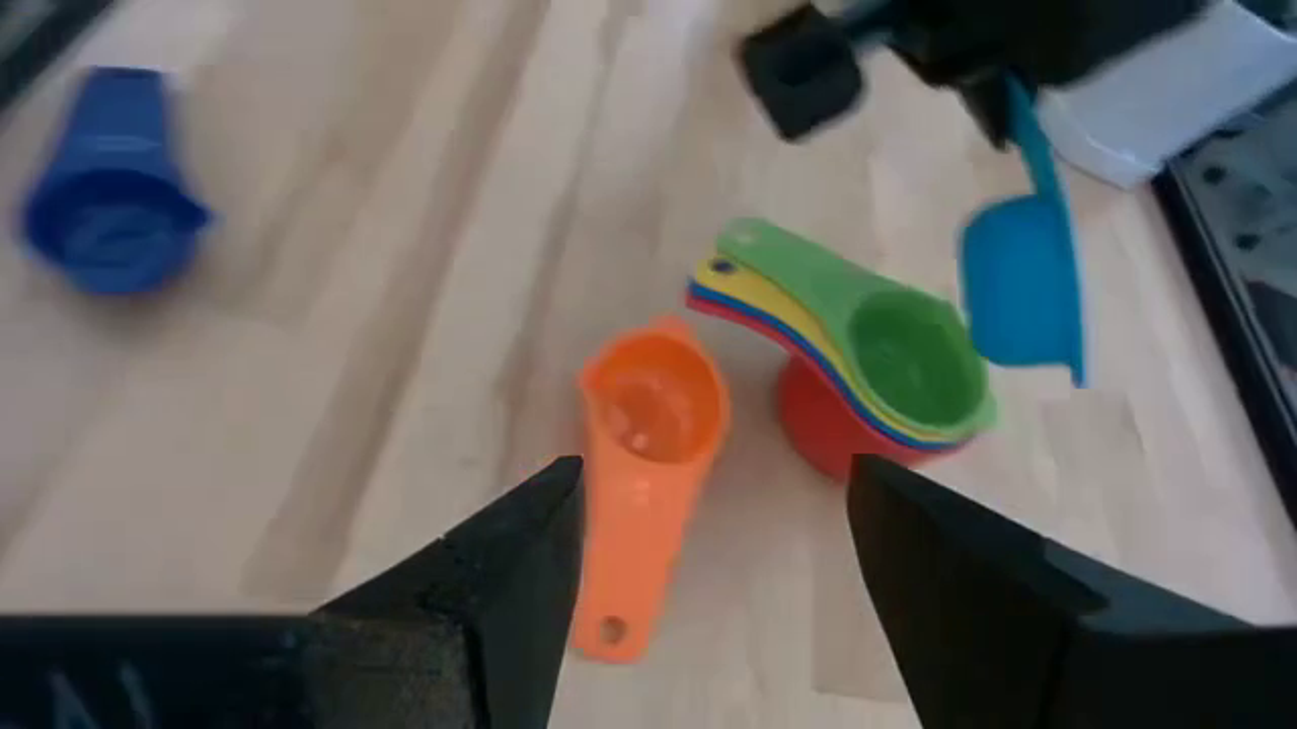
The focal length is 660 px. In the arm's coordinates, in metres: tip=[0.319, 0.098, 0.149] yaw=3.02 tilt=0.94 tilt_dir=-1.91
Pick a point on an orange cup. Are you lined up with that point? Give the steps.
Orange cup: at (647, 438)
Where the gripper would land if it went straight down: (561, 636)
Gap right in the picture ≈ 0.031 m
Gap up in the picture ≈ 0.081 m
Picture right, in the arm's axes = (cos(yaw), sin(yaw)) = (cos(3.02), sin(3.02)) = (-0.993, 0.121)
Picture up, in the arm's axes = (-sin(yaw), cos(yaw)) = (-0.121, -0.993)
Move = gap right · picture right + gap up · picture up = 0.031 · (-0.993, 0.121) + 0.081 · (-0.121, -0.993) = (-0.041, -0.077) m
Target = tip + move = (0.319, 0.098) + (-0.041, -0.077) = (0.278, 0.021) m
Length of the move = √((-0.041)² + (-0.077)²) = 0.087 m
Lined up (within 0.02 m)? 0.087 ≥ 0.02, so no
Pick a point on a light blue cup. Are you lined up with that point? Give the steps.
Light blue cup: at (1022, 284)
Where the gripper would land if it went straight down: (561, 636)
Gap right in the picture ≈ 0.126 m
Gap up in the picture ≈ 0.095 m
Picture right, in the arm's axes = (cos(yaw), sin(yaw)) = (cos(3.02), sin(3.02)) = (-0.993, 0.121)
Picture up, in the arm's axes = (-sin(yaw), cos(yaw)) = (-0.121, -0.993)
Move = gap right · picture right + gap up · picture up = 0.126 · (-0.993, 0.121) + 0.095 · (-0.121, -0.993) = (-0.137, -0.079) m
Target = tip + move = (0.319, 0.098) + (-0.137, -0.079) = (0.182, 0.019) m
Length of the move = √((-0.137)² + (-0.079)²) = 0.158 m
Lined up (within 0.02 m)? 0.158 ≥ 0.02, so no
